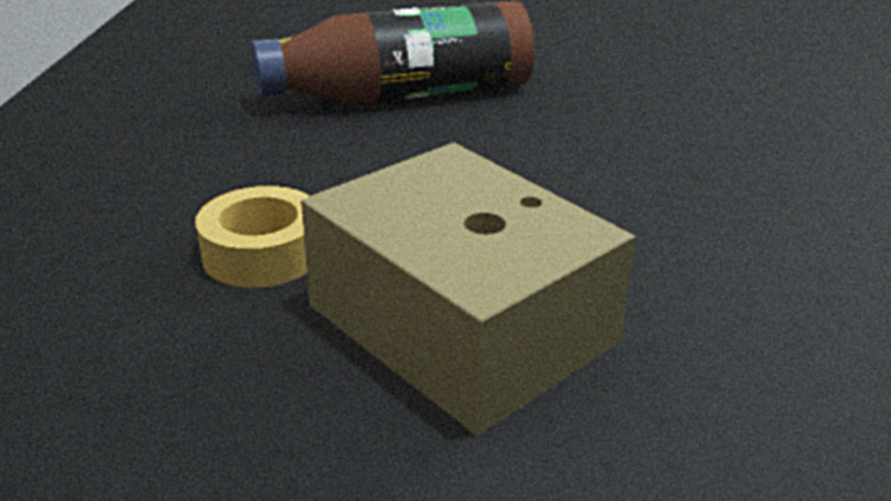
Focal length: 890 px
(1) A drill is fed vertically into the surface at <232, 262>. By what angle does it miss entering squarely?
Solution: Approximately 90 degrees
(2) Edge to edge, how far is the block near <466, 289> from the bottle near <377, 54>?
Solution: Approximately 0.14 metres
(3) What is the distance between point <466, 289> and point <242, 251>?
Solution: Approximately 0.11 metres
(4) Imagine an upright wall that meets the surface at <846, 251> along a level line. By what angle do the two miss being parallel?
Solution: Approximately 90 degrees
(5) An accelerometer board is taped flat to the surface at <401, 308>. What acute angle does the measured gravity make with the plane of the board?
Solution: Approximately 0 degrees
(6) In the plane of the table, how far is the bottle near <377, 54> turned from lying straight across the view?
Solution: Approximately 19 degrees
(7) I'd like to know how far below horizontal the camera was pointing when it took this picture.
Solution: Approximately 33 degrees
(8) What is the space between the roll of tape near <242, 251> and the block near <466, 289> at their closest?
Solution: Approximately 0.02 metres
